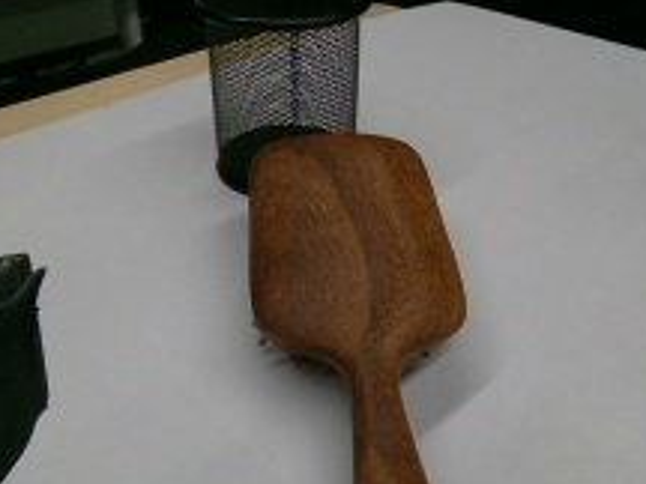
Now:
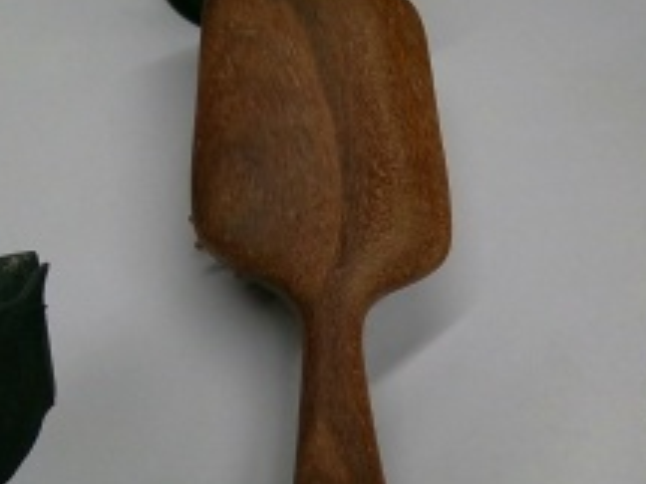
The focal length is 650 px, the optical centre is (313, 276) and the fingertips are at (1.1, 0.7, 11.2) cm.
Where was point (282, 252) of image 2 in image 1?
[324, 326]
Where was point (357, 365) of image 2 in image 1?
[396, 403]
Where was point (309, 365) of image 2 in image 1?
[356, 409]
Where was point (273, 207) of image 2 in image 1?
[314, 294]
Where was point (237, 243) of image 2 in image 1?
[289, 325]
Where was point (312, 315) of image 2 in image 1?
[354, 369]
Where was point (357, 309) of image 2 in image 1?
[391, 361]
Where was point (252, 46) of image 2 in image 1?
[288, 189]
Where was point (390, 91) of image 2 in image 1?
[399, 204]
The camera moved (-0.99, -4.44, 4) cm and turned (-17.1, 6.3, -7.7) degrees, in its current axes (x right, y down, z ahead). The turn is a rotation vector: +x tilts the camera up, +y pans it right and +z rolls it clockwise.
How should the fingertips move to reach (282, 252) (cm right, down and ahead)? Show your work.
Match in image 1: (324, 326)
Lens distortion: small
Without the rotation = (324, 326) rotated by (17.1, -6.3, 7.7) degrees = (258, 126)
Shift in y = 126 - 252 = -126 px
Pixels from centre = 126 - 276 = -150 px
Depth = (focal length * move down - pixels from centre * move ahead) / shift = (650 * (-4.44) - (-150) * 4) / (-126) = (-2886 - (-600)) / (-126) = -2286 / (-126) = 18.1 cm
Right of the camera = (x - centre x) * depth / focal length = (282 - 313) * 18.1 / 650 = -0.9 cm
Down from the camera = (y - centre y) * depth / focal length = (252 - 276) * 18.1 / 650 = -0.7 cm
From the fingertips = (right, down, depth) - fingertips = (-0.9, -0.7, 18.1) - (1.1, 0.7, 11.2) = (-2.0, -1.4, 6.9) cm
Between the fingers? no
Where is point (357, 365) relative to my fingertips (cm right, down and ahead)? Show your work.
Match in image 1: (396, 403)
Lens distortion: small
Without the rotation = (396, 403) rotated by (17.1, -6.3, 7.7) degrees = (319, 212)
Shift in y = 212 - 365 = -153 px
Pixels from centre = 212 - 276 = -64 px
Depth = (focal length * move down - pixels from centre * move ahead) / shift = (650 * (-4.44) - (-64) * 4) / (-153) = (-2886 - (-256)) / (-153) = -2630 / (-153) = 17.2 cm
Right of the camera = (x - centre x) * depth / focal length = (357 - 313) * 17.2 / 650 = 1.2 cm
Down from the camera = (y - centre y) * depth / focal length = (365 - 276) * 17.2 / 650 = 2.4 cm
From the fingertips = (right, down, depth) - fingertips = (1.2, 2.4, 17.2) - (1.1, 0.7, 11.2) = (0.1, 1.7, 6.0) cm
Between the fingers? no
